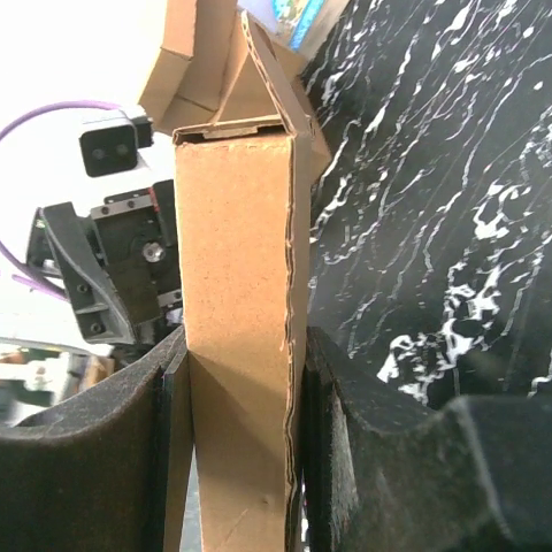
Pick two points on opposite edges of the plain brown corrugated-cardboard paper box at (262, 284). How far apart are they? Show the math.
Actual span ~ 3.0 cm
Edges: (183, 284), (306, 284)
Apparent span = 306 - 183 = 123 px
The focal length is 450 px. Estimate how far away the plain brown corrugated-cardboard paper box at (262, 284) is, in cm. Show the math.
Depth = focal length * actual span / apparent span = 450 * 3.0 / 123 = 11.0 cm
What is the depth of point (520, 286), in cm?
28.6
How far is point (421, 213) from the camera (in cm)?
37.5
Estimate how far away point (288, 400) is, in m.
0.116
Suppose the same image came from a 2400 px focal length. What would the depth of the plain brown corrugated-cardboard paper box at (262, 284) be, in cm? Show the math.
Depth = focal length * actual span / apparent span = 2400 * 3.0 / 123 = 58.5 cm
